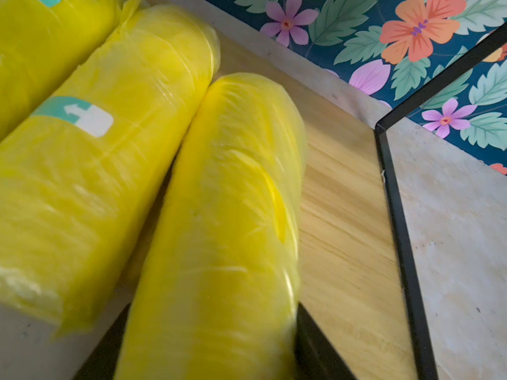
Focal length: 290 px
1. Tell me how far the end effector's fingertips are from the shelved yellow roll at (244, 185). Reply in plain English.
I'd put it at 4.1 cm.
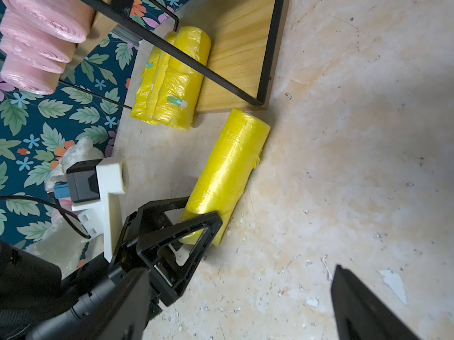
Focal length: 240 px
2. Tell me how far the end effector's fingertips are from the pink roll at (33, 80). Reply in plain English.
I'd put it at 30.9 cm.
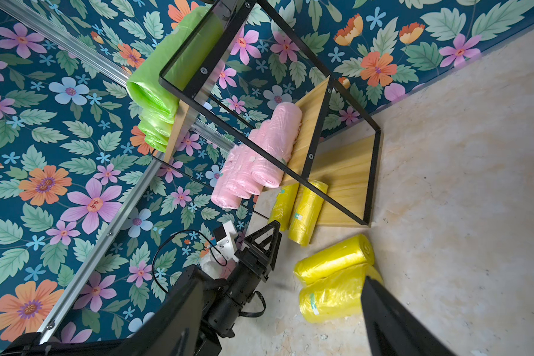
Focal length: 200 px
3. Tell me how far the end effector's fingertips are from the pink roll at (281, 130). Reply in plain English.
I'd put it at 25.7 cm.
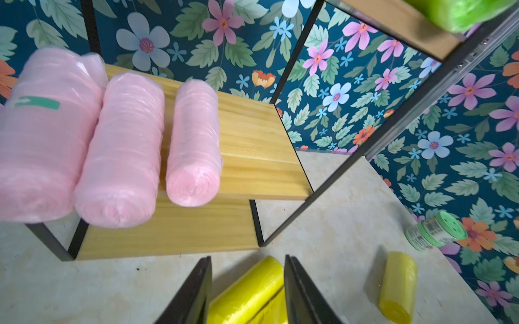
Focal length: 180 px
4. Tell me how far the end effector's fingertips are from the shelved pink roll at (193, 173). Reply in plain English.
I'd put it at 7.4 cm.
